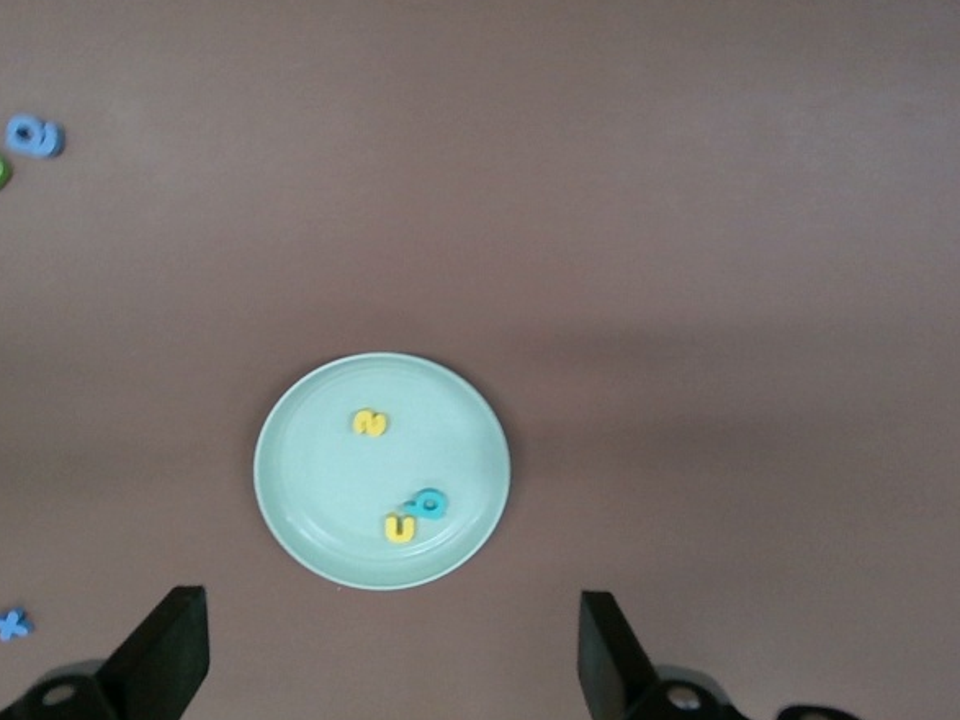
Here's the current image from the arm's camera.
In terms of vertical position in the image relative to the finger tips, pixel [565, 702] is further down.
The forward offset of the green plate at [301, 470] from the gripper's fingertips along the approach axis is 344 millimetres.
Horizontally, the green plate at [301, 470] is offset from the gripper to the left.
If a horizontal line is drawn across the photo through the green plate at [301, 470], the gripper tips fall below it.
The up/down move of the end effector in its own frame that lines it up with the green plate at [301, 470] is 58 millimetres down.
